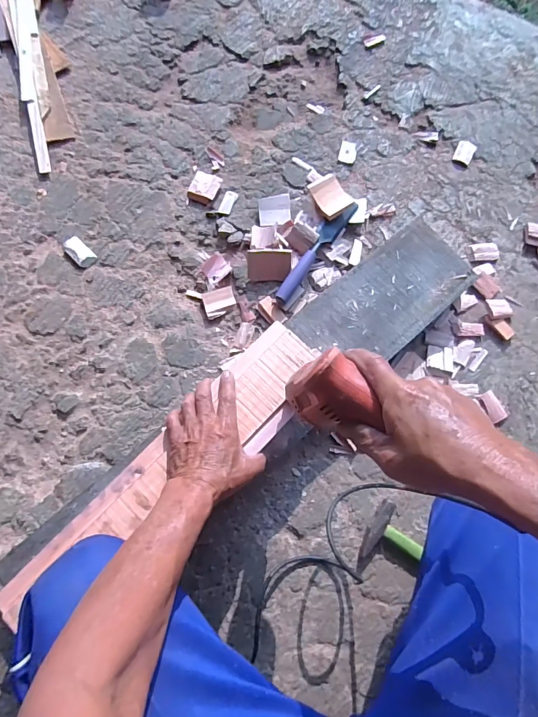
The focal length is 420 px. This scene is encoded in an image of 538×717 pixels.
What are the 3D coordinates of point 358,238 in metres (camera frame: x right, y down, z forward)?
(0.162, -0.218, 0.761)

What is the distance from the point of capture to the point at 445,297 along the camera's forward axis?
0.677 meters

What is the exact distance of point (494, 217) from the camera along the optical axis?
78.4 cm

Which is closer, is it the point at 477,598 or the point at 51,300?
the point at 477,598

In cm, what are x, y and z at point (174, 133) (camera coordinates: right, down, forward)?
(-18.5, -43.8, 81.3)

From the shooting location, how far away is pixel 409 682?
41.1cm

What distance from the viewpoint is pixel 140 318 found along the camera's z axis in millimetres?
721

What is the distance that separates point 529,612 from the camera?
39.7 cm

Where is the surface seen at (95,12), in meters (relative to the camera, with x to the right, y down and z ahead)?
(-0.357, -0.712, 0.860)

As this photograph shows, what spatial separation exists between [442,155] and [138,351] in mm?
691

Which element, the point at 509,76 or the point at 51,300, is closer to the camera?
the point at 51,300

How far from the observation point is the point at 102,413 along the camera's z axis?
673 millimetres

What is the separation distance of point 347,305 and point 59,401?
0.490m

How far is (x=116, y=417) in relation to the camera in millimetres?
673

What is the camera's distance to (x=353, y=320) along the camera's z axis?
0.662m

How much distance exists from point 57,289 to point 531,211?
88.6 cm

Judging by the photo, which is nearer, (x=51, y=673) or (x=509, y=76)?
(x=51, y=673)

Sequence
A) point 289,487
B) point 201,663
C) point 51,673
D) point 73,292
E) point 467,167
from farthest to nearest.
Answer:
point 467,167 → point 73,292 → point 289,487 → point 201,663 → point 51,673

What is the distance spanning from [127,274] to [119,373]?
178 mm

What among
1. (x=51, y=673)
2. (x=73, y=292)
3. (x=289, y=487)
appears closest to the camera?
(x=51, y=673)

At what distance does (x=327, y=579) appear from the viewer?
2.053 feet

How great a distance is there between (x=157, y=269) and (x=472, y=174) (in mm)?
629

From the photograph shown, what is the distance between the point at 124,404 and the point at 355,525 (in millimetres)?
413
